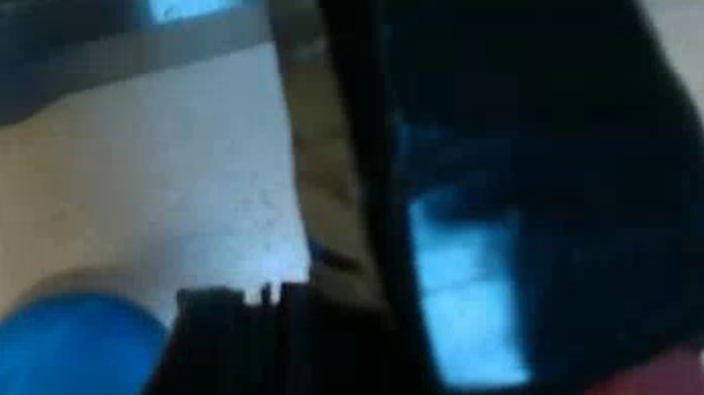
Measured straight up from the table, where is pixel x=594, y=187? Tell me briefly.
It's 20 cm up.
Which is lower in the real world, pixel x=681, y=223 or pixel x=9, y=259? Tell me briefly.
Pixel x=9, y=259 is lower.
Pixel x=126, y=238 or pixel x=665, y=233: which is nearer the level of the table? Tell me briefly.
It's pixel x=126, y=238.
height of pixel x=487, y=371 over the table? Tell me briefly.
It's 20 cm up.
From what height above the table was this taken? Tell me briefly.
It's 28 cm up.
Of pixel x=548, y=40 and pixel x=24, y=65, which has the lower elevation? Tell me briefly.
Pixel x=24, y=65 is lower.
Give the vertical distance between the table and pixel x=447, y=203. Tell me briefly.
Its height is 20 cm.
